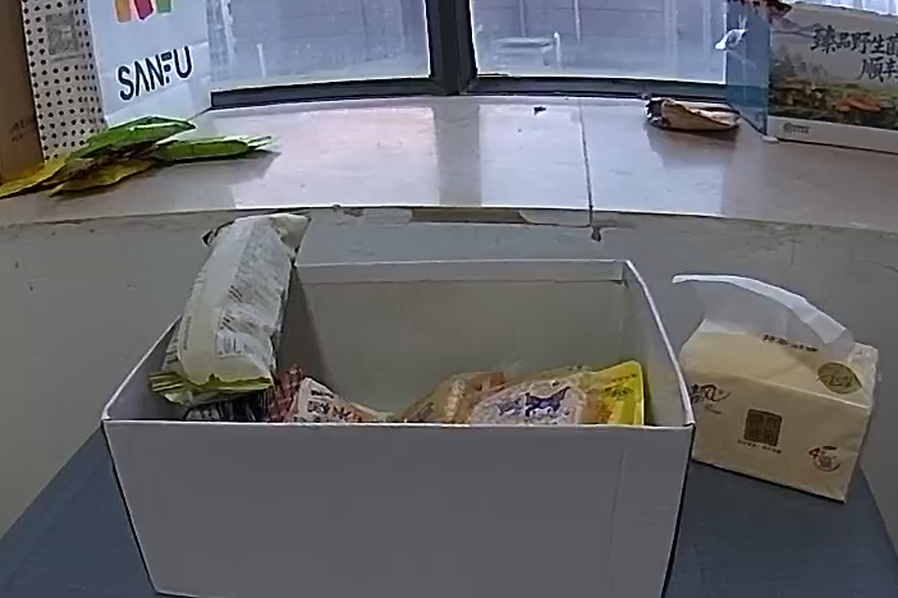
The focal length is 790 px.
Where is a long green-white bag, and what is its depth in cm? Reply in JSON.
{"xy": [236, 311], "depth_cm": 44.7}
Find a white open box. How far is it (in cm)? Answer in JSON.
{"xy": [402, 518], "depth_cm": 38.1}
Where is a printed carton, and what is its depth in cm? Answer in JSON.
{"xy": [880, 82], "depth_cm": 67.5}
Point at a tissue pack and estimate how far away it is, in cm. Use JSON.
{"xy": [779, 408], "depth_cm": 43.6}
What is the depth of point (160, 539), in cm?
42.1
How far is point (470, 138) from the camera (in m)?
0.813
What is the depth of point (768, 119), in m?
0.743
